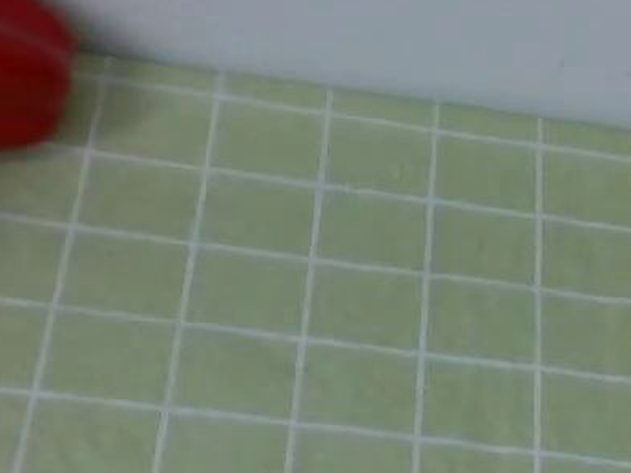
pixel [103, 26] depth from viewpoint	25.3 inches
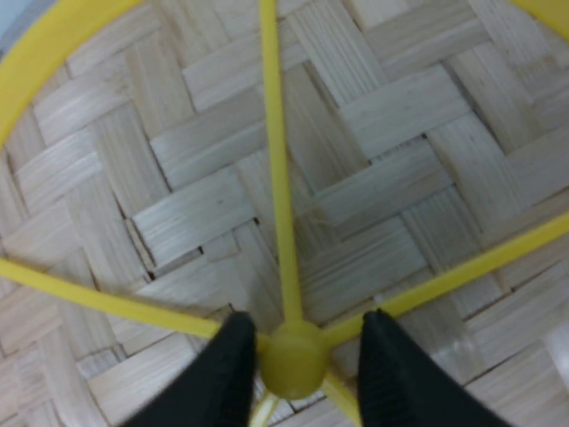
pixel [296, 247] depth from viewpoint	4.5 inches
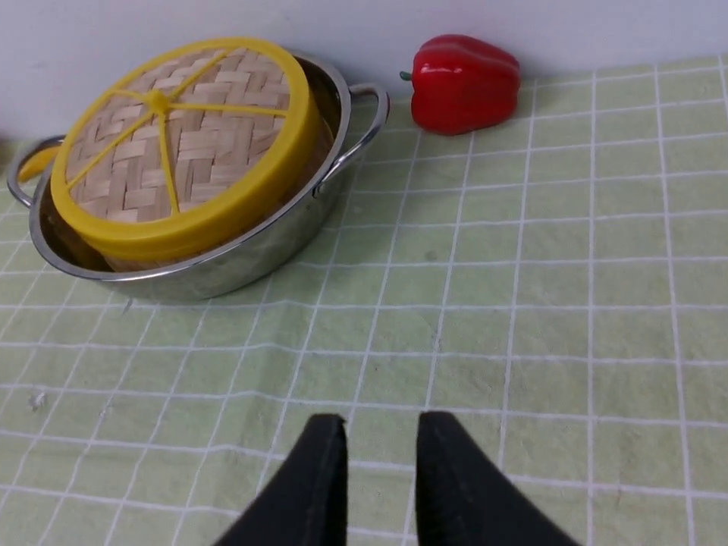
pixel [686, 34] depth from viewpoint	21.9 inches
